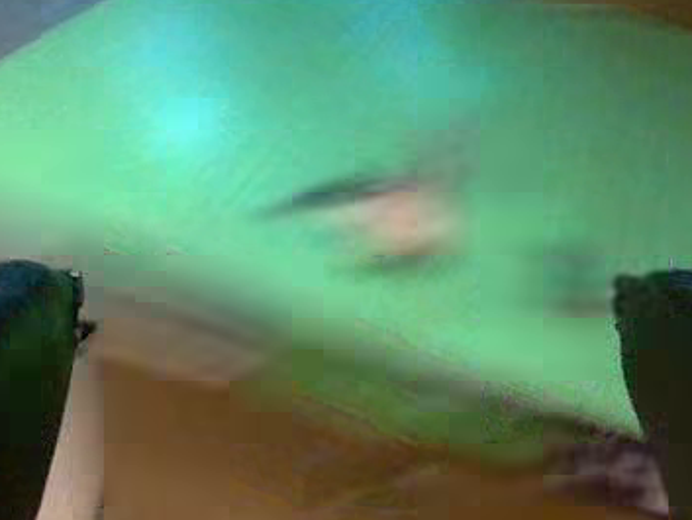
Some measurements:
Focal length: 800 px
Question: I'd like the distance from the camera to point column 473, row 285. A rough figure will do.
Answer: 30 centimetres.

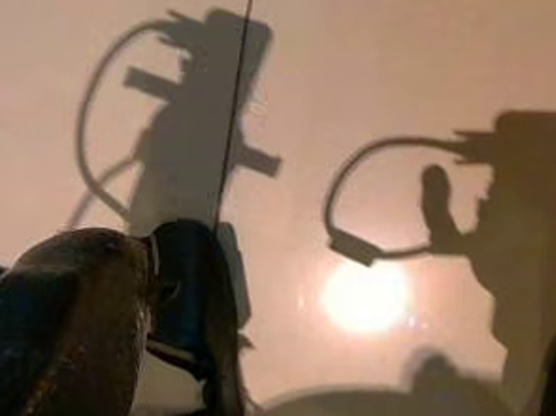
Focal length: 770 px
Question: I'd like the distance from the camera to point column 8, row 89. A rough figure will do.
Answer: 66 centimetres.

